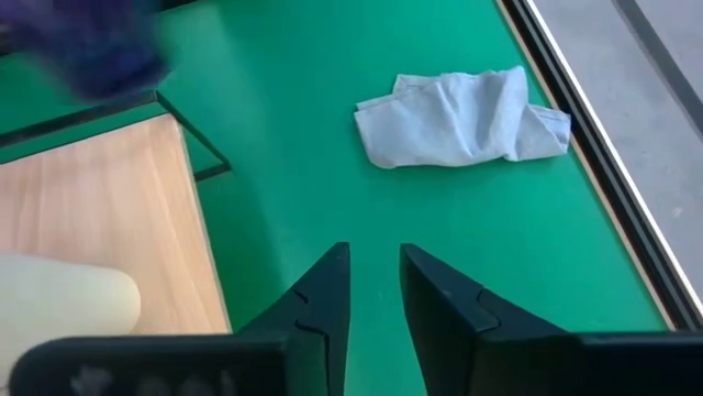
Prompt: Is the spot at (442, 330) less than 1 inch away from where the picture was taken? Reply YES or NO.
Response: NO

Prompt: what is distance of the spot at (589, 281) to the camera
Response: 16.7 inches

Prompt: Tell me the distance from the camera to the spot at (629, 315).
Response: 16.4 inches

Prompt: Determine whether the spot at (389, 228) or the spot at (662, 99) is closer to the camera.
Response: The spot at (389, 228)

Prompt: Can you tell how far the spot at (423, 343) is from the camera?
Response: 3.5 inches

